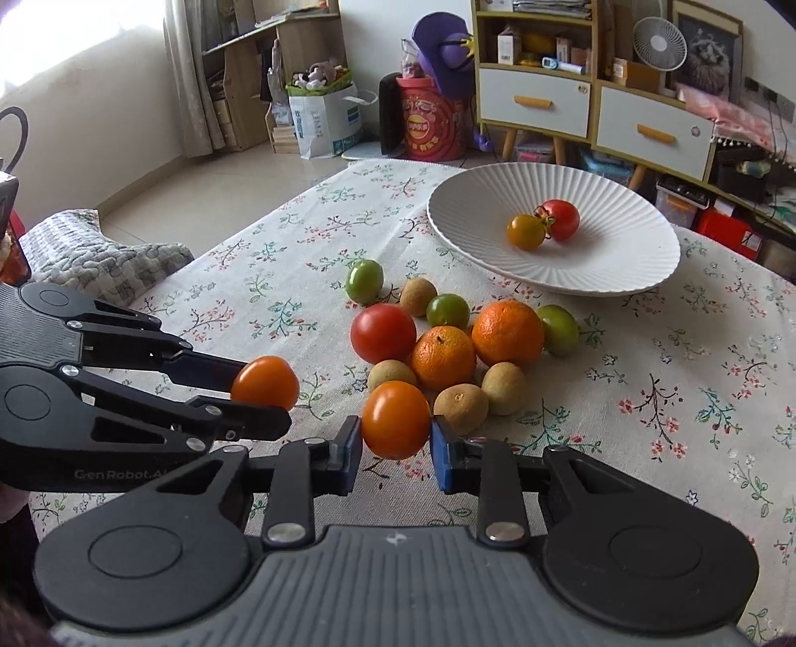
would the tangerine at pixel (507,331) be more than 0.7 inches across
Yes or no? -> yes
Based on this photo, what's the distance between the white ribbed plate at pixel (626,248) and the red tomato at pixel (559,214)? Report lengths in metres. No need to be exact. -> 0.06 metres
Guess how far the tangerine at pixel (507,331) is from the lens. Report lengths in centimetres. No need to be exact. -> 19 centimetres
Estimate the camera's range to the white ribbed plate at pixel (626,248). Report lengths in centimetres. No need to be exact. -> 25 centimetres
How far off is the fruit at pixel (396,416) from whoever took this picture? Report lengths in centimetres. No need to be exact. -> 13 centimetres
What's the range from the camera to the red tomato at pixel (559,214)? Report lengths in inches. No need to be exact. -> 11 inches
